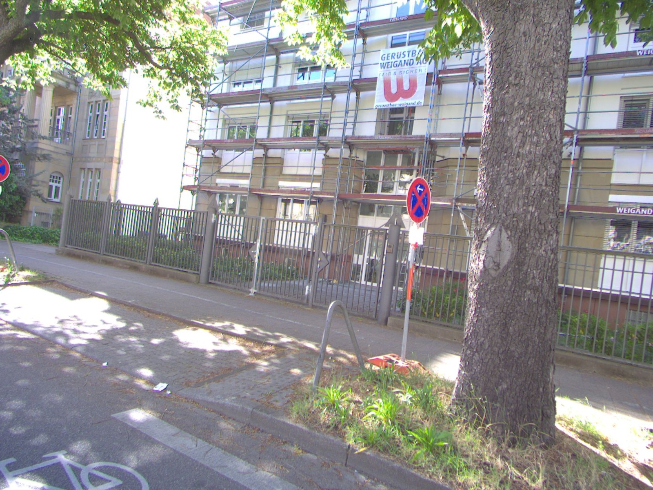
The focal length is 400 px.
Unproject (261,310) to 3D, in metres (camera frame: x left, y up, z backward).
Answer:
(1.37, -1.34, -8.53)

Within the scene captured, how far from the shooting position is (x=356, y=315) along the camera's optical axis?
29.8 ft

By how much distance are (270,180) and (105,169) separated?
493 inches

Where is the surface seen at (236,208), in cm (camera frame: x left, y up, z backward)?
(414, 161, -1880)

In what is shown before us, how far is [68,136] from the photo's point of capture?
1038 inches

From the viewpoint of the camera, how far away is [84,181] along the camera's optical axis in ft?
83.3

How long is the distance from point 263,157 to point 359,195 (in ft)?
19.2

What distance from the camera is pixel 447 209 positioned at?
13.7 meters

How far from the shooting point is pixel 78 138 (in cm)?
2603

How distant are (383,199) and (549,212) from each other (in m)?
10.8

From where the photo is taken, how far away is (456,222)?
13523 mm

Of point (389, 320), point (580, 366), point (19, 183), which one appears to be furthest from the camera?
point (19, 183)

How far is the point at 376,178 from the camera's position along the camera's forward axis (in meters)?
17.0

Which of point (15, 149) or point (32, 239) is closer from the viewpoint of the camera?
point (32, 239)

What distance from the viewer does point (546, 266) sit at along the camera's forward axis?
3.13 metres

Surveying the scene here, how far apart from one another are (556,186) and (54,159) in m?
29.4

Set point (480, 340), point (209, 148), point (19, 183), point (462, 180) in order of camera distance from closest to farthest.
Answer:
1. point (480, 340)
2. point (462, 180)
3. point (209, 148)
4. point (19, 183)

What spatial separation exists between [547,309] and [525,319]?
0.20 meters

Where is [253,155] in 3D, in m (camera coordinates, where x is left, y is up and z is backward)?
(3.34, 3.93, -18.73)

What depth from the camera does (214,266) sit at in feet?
38.0

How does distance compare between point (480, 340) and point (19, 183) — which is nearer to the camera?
point (480, 340)

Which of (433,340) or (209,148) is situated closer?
(433,340)

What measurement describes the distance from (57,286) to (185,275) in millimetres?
3142
